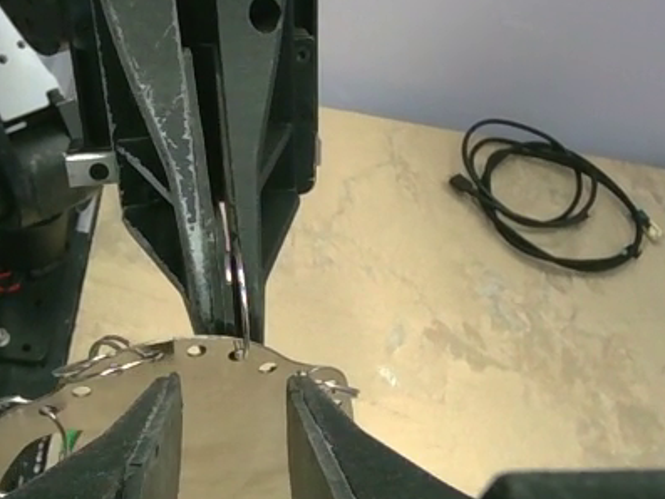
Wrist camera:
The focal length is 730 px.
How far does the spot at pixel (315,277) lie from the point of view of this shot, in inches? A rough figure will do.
Around 25 inches
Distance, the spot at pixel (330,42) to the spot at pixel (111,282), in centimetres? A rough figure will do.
Around 35 centimetres
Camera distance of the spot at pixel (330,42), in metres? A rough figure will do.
Around 0.76 metres
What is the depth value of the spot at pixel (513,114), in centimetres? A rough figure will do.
Around 85 centimetres
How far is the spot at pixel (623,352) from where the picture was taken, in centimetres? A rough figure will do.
Around 68 centimetres
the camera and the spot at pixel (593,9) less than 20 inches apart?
Nope
